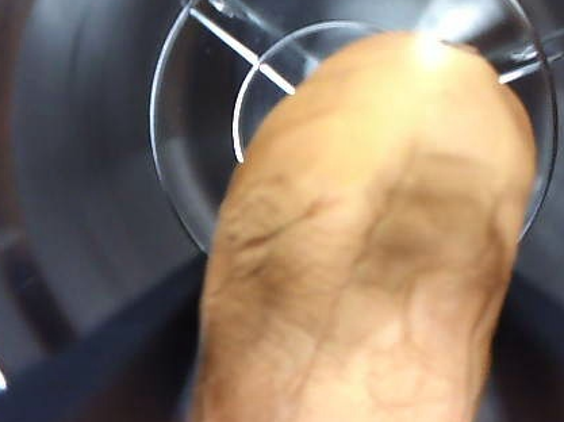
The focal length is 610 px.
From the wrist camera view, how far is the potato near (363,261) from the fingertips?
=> 45 millimeters away.
